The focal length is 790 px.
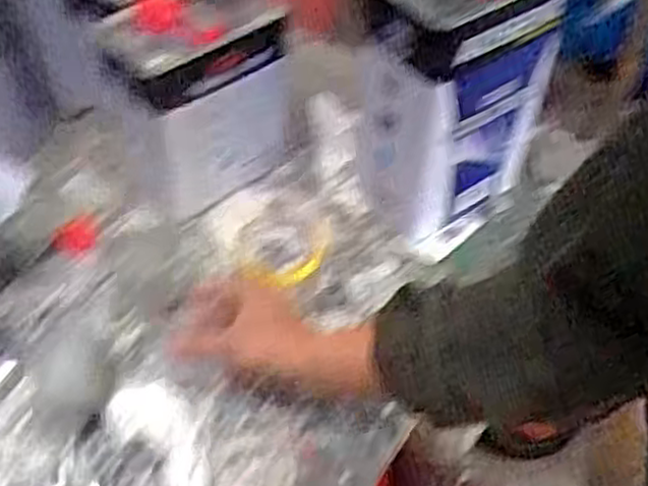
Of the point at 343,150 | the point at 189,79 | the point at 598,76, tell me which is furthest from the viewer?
the point at 598,76

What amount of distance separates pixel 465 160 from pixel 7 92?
0.491 meters

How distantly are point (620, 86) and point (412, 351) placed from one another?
0.787 metres

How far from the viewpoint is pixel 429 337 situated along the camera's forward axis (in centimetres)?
53.9

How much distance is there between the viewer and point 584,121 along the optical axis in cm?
116.5

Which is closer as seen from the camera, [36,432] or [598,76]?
[36,432]

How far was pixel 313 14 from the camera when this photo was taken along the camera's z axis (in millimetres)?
931

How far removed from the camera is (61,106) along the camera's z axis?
88.7cm

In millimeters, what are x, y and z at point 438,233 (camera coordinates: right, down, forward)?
(118, -9, 808)

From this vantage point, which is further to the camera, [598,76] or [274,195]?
[598,76]

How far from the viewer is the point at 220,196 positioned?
835mm

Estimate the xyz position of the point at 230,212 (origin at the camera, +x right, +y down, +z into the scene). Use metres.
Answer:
(-0.096, -0.031, 0.809)

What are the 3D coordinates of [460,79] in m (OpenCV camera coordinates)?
(0.113, -0.135, 0.654)

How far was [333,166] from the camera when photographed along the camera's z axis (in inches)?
33.77

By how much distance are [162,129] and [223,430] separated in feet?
0.957

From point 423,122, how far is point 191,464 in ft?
1.134

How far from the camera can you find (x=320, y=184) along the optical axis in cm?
85.1

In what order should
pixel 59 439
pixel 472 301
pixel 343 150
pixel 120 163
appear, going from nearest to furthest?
pixel 472 301
pixel 59 439
pixel 120 163
pixel 343 150

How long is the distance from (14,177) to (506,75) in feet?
1.534

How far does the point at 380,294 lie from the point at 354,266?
1.64 inches

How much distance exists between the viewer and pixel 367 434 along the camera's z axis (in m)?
0.663

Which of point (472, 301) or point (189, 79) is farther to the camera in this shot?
point (189, 79)

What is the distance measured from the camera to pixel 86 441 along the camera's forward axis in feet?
2.034
